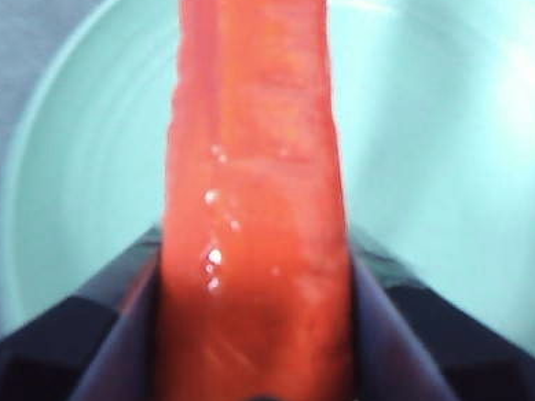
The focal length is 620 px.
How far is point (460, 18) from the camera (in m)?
0.225
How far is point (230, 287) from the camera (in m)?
0.090
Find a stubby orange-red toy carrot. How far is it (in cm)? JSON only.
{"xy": [253, 311], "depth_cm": 9.0}
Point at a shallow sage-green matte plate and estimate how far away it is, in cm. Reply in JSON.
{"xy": [498, 159], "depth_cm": 20.9}
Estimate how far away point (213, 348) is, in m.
0.088
